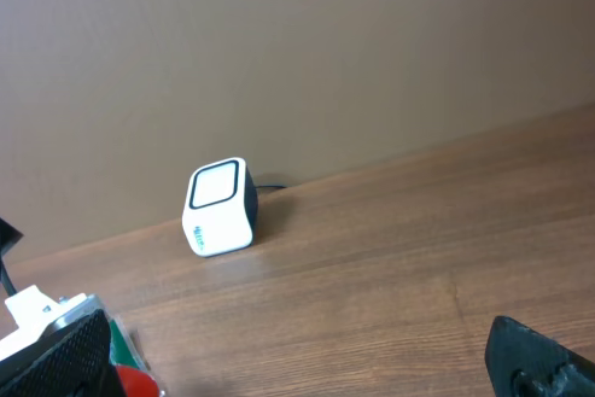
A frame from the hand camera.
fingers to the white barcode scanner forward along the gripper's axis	384mm.
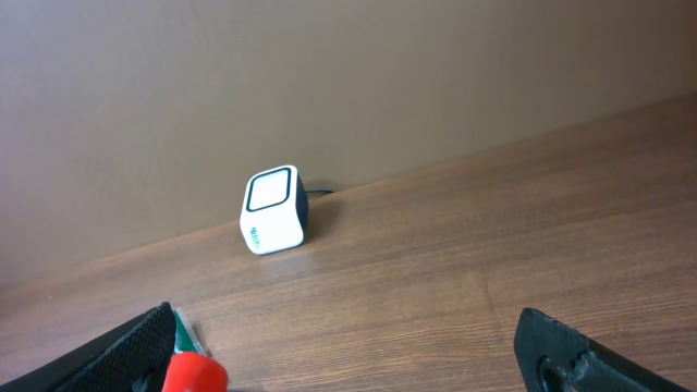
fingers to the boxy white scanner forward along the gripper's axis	382mm.
